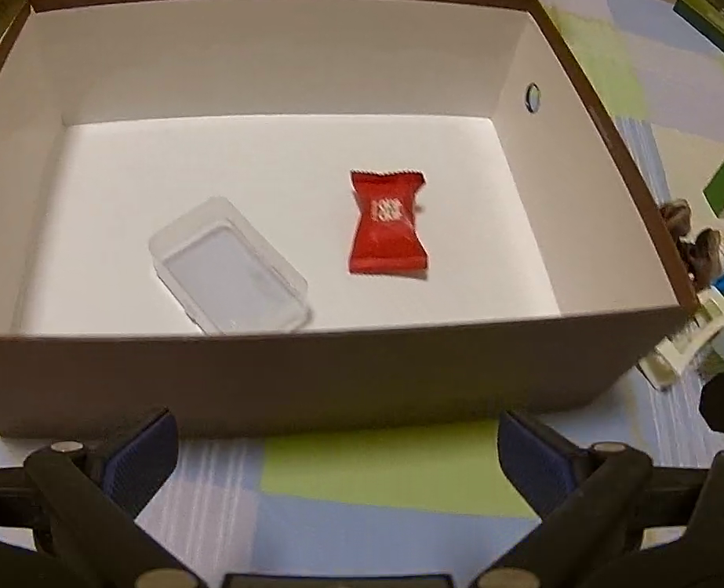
Input: I'd like to know which is nearer the camera: point (265, 490) or point (432, 295). Answer in JSON.
Output: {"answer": "point (265, 490)"}
Input: Give the depth of point (42, 415) relative to the camera. Report lengths in inches. Answer in JSON.
Output: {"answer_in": 9}
Input: How much is the distance from point (42, 415) to point (308, 524)? Report lengths in inches. Answer in JSON.
Output: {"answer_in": 5}
Input: Measured from the camera, is point (308, 524) farther than point (172, 98)? Answer in JSON.
Output: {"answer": false}
Input: the depth at point (13, 432)? Report lengths in inches. Answer in JSON.
Output: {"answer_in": 10}
Input: Estimate how far from the lens point (546, 21) is. Report lengths in inches. Answer in JSON.
Output: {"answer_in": 13}
Input: How far is point (432, 295) to point (546, 21)? Report lengths in inches. Answer in JSON.
Output: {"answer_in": 8}
